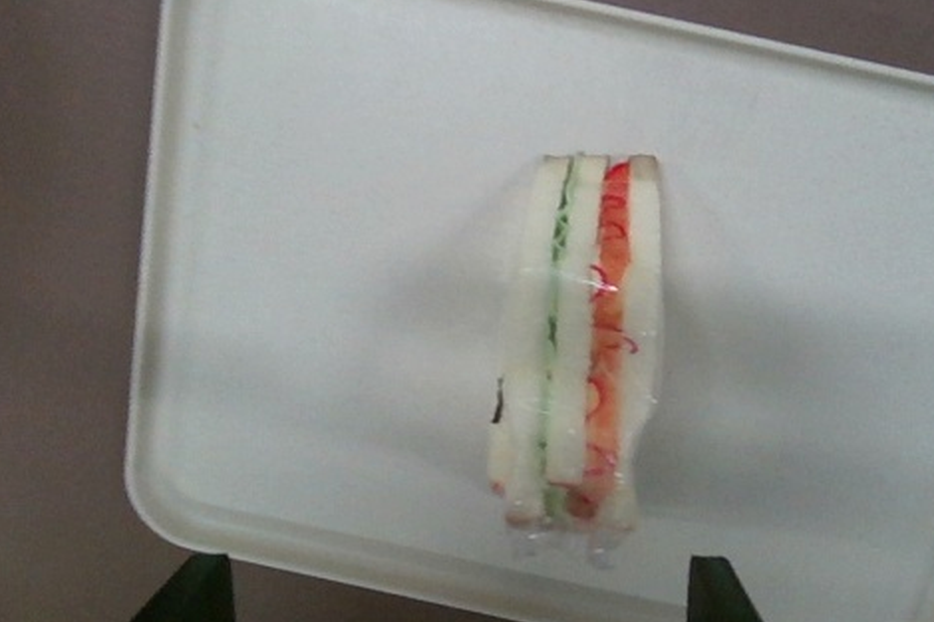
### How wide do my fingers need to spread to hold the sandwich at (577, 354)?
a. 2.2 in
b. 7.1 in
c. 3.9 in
a

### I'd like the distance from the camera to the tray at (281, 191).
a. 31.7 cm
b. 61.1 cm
a

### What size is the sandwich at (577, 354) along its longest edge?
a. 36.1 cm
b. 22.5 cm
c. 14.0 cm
c

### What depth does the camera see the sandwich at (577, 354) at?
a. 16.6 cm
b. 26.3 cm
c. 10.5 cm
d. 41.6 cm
b

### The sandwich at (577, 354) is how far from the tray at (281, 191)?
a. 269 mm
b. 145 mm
b

